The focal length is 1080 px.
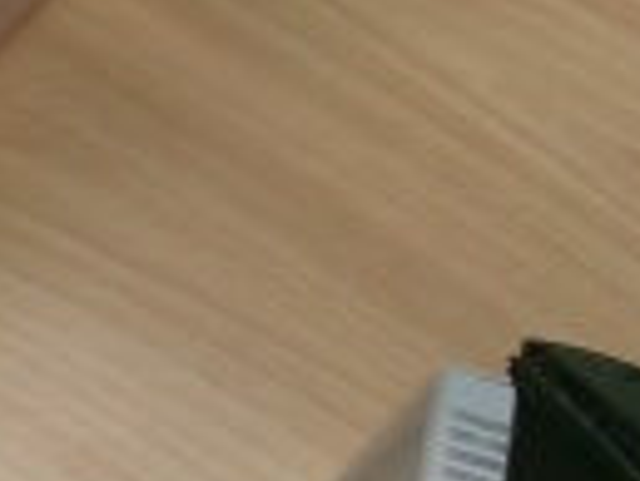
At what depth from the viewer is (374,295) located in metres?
0.26

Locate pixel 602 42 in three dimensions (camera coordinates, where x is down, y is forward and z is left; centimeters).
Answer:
(-5.3, 31.5, -7.4)

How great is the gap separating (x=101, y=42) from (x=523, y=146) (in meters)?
0.11

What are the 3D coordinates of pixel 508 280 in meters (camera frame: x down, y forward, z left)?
(0.010, 0.274, -0.044)

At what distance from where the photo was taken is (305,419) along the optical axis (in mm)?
244

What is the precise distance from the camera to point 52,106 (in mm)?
267

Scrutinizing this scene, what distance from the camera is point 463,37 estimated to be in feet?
1.00

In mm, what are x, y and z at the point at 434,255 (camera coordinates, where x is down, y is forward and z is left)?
(4, 272, -26)

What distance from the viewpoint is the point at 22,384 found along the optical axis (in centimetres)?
23.2

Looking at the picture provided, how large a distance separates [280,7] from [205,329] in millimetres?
97

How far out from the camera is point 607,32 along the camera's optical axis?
31.7 centimetres

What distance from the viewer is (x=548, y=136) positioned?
29.6 centimetres

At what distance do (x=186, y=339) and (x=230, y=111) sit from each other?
0.06 meters

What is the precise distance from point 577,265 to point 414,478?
0.14 meters

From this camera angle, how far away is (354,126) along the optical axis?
28.5cm

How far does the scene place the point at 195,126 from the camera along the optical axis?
0.899ft
